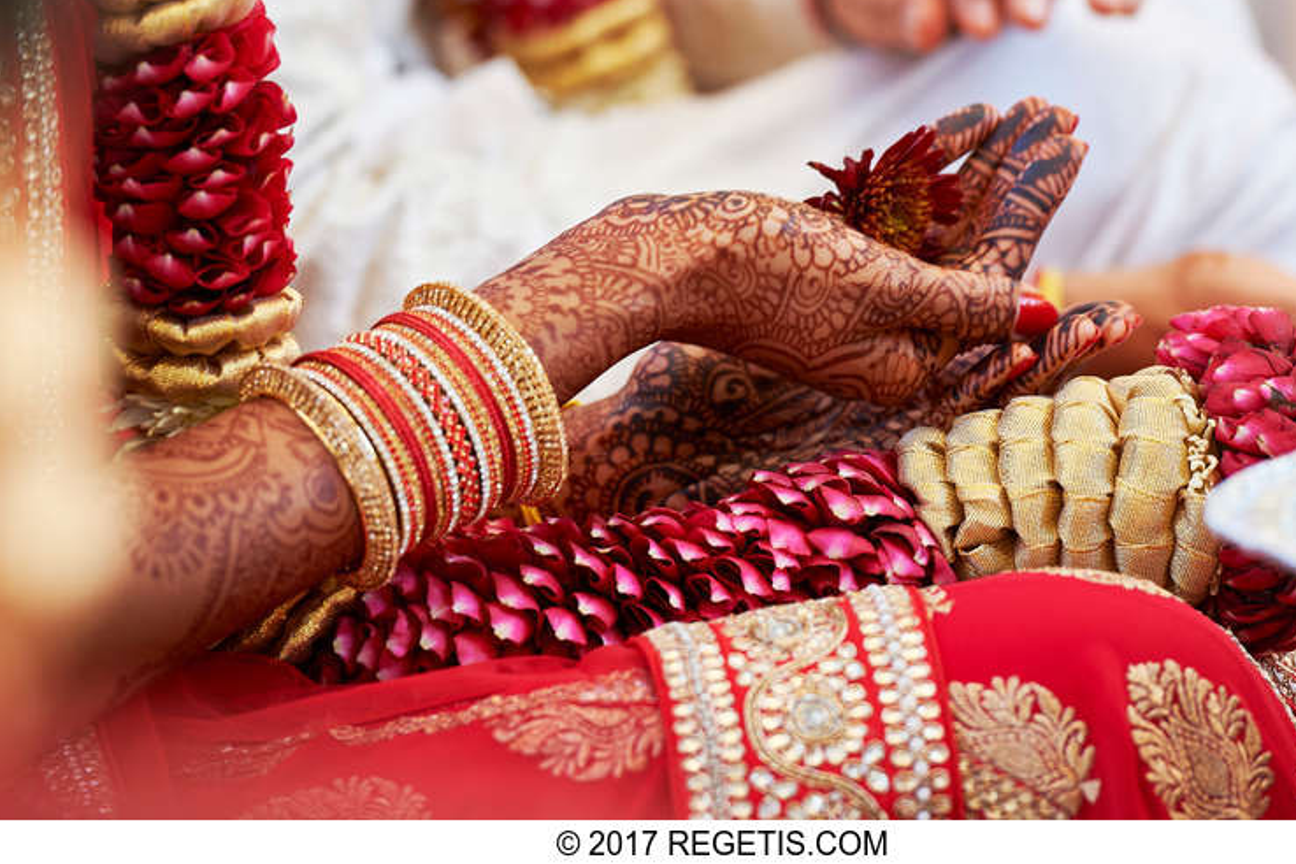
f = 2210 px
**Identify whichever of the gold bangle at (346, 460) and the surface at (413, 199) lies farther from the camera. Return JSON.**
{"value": "surface at (413, 199)"}

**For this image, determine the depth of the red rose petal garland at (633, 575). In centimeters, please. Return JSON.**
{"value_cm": 65.0}

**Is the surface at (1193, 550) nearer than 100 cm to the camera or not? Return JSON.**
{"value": true}

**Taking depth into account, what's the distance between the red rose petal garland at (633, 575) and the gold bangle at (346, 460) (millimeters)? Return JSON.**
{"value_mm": 99}

